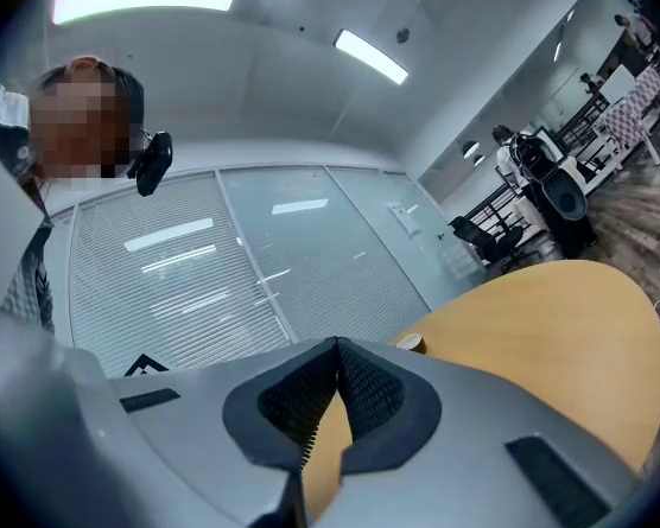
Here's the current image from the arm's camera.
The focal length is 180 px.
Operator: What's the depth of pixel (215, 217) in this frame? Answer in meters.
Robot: 1.054 meters
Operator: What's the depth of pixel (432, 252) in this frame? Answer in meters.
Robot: 1.971 meters
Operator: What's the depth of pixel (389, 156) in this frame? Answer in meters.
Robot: 3.069 meters
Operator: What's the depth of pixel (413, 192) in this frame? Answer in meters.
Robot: 2.692 meters
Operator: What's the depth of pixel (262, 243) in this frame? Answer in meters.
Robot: 1.114 meters
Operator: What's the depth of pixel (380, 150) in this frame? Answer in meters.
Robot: 3.009 meters
